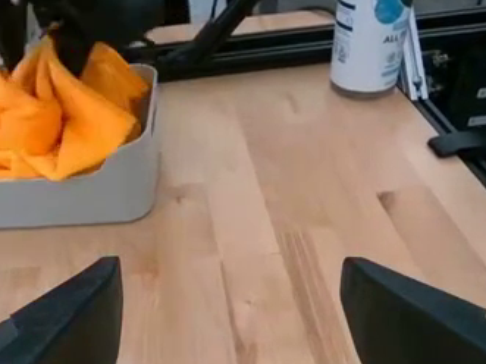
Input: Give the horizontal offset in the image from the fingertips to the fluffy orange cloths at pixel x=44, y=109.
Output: Left: 12.5 centimetres
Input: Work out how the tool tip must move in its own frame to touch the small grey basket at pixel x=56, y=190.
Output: Left: 11.7 centimetres, down: 6.1 centimetres, forward: 25.5 centimetres
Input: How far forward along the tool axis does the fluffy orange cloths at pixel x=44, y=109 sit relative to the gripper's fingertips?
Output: 27.3 centimetres
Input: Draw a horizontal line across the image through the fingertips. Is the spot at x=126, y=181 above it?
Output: Yep
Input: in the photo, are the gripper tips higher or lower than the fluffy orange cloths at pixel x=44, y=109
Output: Lower
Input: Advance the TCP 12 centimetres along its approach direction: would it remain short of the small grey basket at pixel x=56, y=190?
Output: Yep
